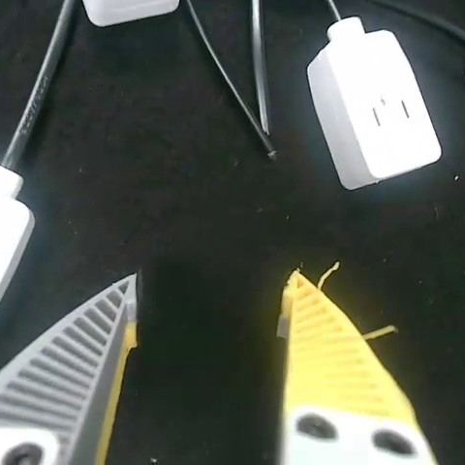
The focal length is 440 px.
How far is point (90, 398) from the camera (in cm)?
8.3
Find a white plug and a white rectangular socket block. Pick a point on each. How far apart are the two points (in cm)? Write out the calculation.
White plug: pixel (379, 133), depth: about 14.3 cm
White rectangular socket block: pixel (125, 15), depth: about 13.1 cm
Difference across the image: about 8.7 cm
Depth difference = 14.3 - 13.1 = 1.2 cm
Total distance = sqrt(difference across the image^2 + depth difference^2) = sqrt(8.7^2 + 1.2^2) = 8.8 cm
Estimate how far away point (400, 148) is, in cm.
14.4
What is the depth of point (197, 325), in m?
0.147
